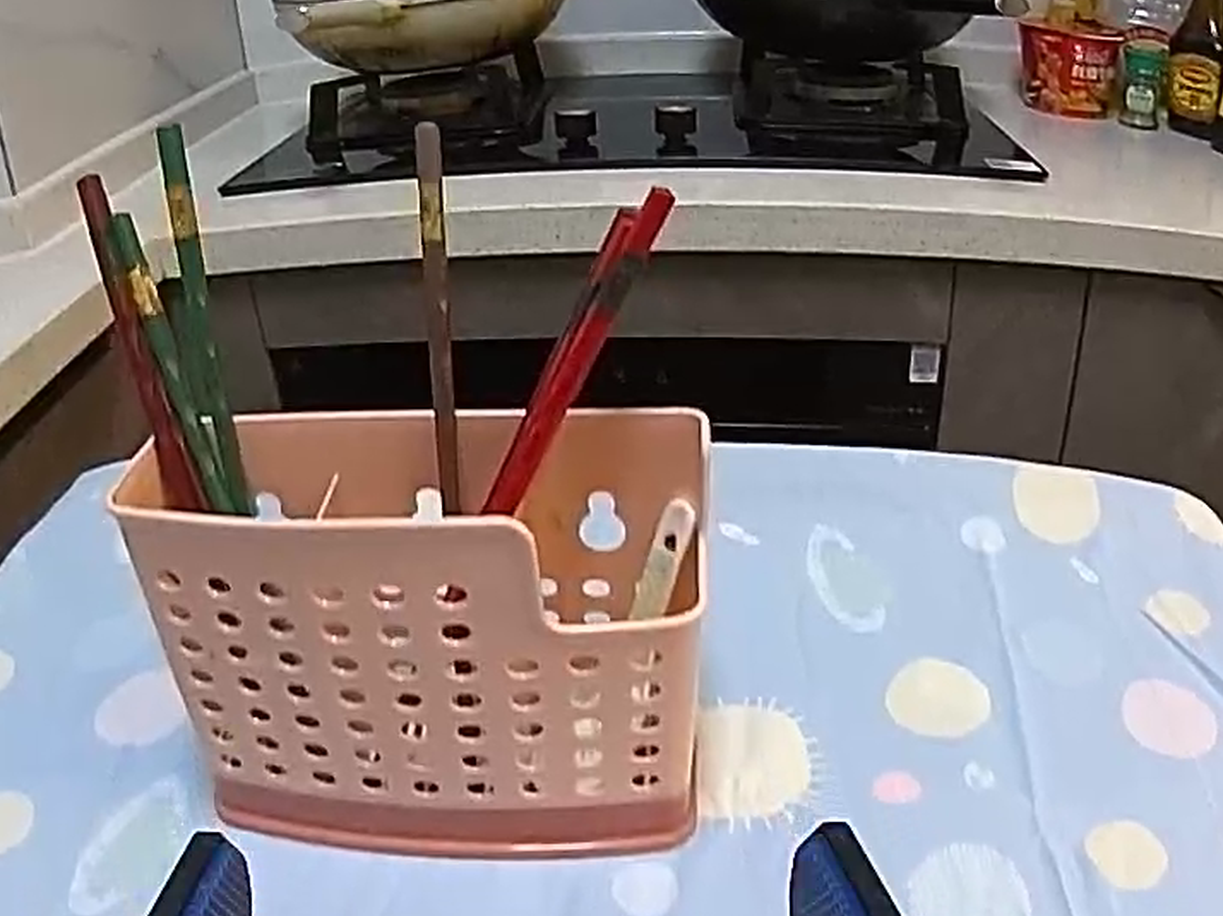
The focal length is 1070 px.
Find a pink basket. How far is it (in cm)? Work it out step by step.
Position in the image: (394, 677)
Edges: (160, 632), (699, 632)
Apparent size = 699 − 160 = 539 px
True size ≈ 17.6 cm
Distance = focal length × true size ÷ apparent size = 1070 × 17.6 ÷ 539 = 34.9 cm
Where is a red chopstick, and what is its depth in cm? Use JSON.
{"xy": [622, 252], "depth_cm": 29.2}
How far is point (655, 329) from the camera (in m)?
0.85
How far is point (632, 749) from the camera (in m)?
0.35
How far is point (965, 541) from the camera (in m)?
0.49
